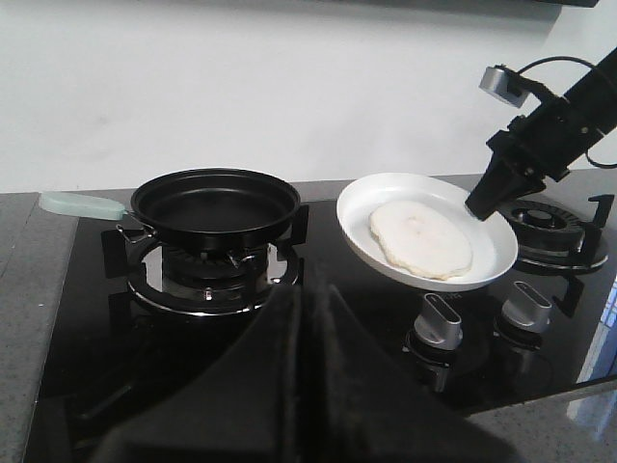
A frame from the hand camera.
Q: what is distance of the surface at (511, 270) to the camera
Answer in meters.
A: 0.563 m.
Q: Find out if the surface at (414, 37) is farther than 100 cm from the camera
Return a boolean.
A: False
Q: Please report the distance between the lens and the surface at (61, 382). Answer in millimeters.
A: 351 mm.
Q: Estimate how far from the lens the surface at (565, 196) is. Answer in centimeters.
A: 83.9 cm.
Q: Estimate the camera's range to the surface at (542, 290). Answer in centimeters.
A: 51.9 cm.
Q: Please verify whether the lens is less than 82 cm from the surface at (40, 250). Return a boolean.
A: True
